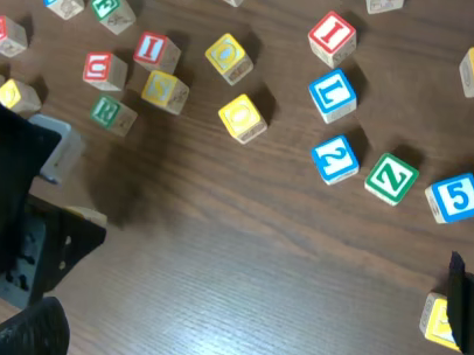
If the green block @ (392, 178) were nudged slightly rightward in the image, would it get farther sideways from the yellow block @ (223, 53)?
Yes
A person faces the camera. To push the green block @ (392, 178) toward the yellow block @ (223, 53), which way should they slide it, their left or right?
Right
